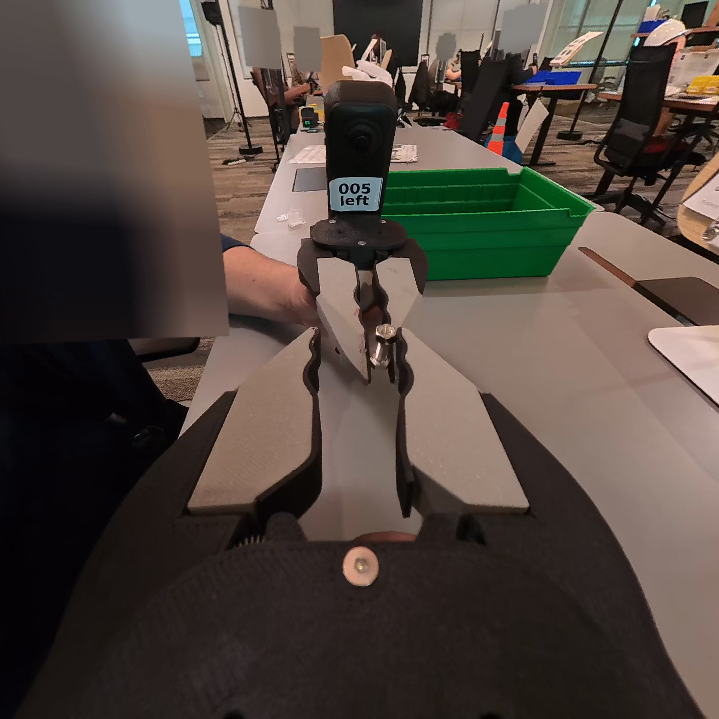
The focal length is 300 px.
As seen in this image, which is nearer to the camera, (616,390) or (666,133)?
(616,390)

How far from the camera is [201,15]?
4799mm

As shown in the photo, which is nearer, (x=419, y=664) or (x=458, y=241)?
(x=419, y=664)

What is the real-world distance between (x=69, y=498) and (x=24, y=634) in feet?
0.29

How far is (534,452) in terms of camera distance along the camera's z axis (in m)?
0.07

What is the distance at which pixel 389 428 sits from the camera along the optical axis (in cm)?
27.9

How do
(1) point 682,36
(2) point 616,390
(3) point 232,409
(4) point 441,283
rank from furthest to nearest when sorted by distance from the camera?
(1) point 682,36 > (4) point 441,283 > (2) point 616,390 > (3) point 232,409

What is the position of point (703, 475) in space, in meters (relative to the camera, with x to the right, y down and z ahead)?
(0.274, 0.092, 0.241)

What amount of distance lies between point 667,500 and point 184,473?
0.33m

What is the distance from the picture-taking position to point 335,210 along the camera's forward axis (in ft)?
0.80

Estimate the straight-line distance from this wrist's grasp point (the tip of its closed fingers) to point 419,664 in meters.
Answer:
0.13

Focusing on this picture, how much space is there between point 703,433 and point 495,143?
3507 millimetres

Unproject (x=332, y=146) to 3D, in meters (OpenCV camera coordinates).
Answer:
(-0.018, -0.140, 0.198)

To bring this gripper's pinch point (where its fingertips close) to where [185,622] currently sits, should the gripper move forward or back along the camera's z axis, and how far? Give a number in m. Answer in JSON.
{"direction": "back", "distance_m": 0.109}

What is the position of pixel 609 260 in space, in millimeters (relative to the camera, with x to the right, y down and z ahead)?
(410, -164, 496)

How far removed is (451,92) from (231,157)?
144.81 inches

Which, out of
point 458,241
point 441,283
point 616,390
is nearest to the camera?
point 616,390

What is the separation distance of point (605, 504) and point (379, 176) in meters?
0.30

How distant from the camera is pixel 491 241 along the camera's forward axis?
410 millimetres

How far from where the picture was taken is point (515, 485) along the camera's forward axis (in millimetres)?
67

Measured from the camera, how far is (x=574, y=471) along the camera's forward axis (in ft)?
0.81

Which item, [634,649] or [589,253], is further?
[589,253]

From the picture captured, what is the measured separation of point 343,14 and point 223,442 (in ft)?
23.20

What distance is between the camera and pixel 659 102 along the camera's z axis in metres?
1.85

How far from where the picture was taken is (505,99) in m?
2.91

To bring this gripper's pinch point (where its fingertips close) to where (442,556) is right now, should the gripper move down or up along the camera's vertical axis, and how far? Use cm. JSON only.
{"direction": "down", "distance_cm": 4.8}

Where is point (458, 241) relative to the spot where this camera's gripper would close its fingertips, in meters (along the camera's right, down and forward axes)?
(0.134, -0.145, 0.255)
